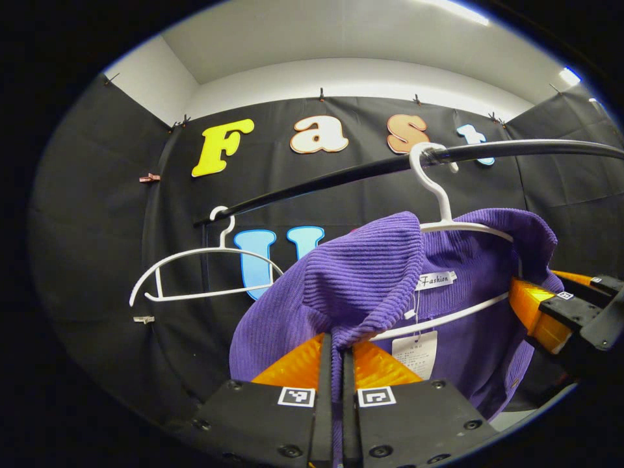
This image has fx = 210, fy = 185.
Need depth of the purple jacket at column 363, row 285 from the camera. 121 millimetres
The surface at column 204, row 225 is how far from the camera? 456 millimetres
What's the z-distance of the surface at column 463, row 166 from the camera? 699 millimetres
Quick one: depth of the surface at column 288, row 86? 906 millimetres
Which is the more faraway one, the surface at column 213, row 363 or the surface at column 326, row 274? the surface at column 213, row 363
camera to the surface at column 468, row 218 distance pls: 159 millimetres
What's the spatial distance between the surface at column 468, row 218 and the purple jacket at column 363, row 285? 137 millimetres
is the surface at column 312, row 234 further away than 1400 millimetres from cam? no
